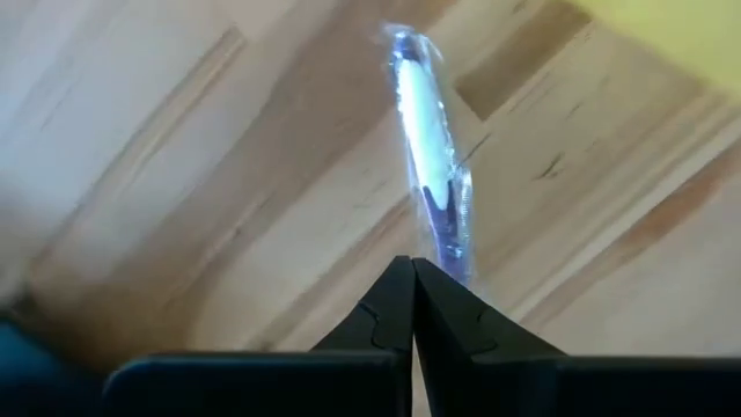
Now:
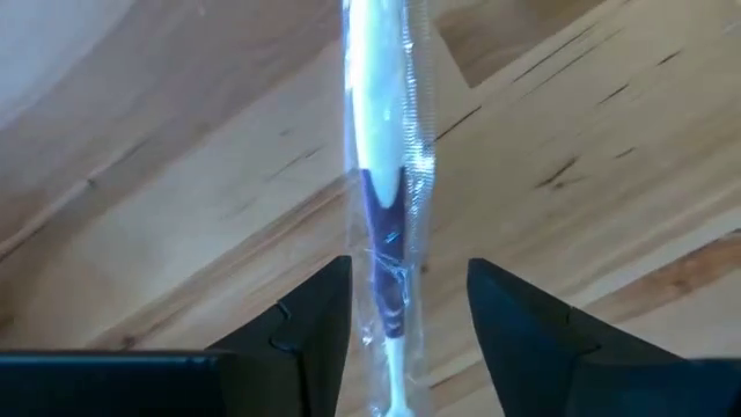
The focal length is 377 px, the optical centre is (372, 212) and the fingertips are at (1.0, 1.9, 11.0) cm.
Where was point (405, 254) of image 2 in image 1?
[460, 240]
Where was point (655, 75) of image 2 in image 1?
[600, 93]
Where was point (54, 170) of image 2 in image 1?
[213, 226]
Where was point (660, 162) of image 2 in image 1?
[617, 147]
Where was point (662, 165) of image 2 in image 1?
[619, 149]
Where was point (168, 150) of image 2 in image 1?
[287, 198]
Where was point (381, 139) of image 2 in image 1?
[430, 166]
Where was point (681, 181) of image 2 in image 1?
[634, 157]
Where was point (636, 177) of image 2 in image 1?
[603, 160]
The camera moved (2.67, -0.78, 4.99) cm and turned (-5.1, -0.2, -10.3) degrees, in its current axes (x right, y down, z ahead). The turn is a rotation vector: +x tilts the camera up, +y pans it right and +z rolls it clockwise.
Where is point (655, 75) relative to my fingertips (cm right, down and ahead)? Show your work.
Same point in image 1: (600, 93)
Lens distortion: small
Corrected for the turn = (600, 93) rotated by (5.1, 0.2, 10.3) degrees = (629, 100)
Disparity in x = 629 − 655 = -26 px
Pixels from centre = 629 − 372 = 257 px
Depth = (focal length × move right − pixels from centre × move ahead) ÷ disparity = (377 × 2.67 − 257 × 4.99) ÷ (-26) = (1006.59 − 1282.43) ÷ (-26) = -275.84 ÷ (-26) = 10.6 cm
Right of the camera = (x − centre x) × depth ÷ focal length = (655 − 372) × 10.6 ÷ 377 = 8.0 cm
Down from the camera = (y − centre y) × depth ÷ focal length = (75 − 212) × 10.6 ÷ 377 = -3.9 cm
Offset = (right, down, depth) − fingertips = (8.0, -3.9, 10.6) − (1.0, 1.9, 11.0) = (7.0, -5.8, -0.4) cm
Would the fingertips close on that exact spot? no
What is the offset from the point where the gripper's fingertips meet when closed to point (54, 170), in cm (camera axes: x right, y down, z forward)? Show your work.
Same point in image 1: (213, 226)
Lens distortion: small
Corrected for the turn = (213, 226) rotated by (5.1, 0.2, 10.3) degrees = (217, 164)
Disparity in x = 217 − 54 = 163 px
Pixels from centre = 217 − 372 = -155 px
Depth = (focal length × move right − pixels from centre × move ahead) ÷ disparity = (377 × 2.67 − (-155) × 4.99) ÷ 163 = (1006.59 − (-773.45)) ÷ 163 = 1780.04 ÷ 163 = 10.9 cm
Right of the camera = (x − centre x) × depth ÷ focal length = (54 − 372) × 10.9 ÷ 377 = -9.2 cm
Down from the camera = (y − centre y) × depth ÷ focal length = (170 − 212) × 10.9 ÷ 377 = -1.2 cm
Offset = (right, down, depth) − fingertips = (-9.2, -1.2, 10.9) − (1.0, 1.9, 11.0) = (-10.2, -3.1, -0.1) cm
Would the fingertips close on that exact spot? no
